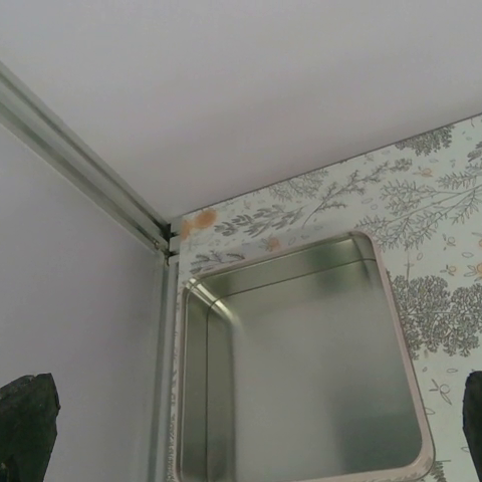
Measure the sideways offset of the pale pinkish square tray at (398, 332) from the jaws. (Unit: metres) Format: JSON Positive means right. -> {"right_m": 0.108}
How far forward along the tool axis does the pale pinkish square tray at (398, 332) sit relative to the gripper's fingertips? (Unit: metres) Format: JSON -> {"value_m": 0.199}
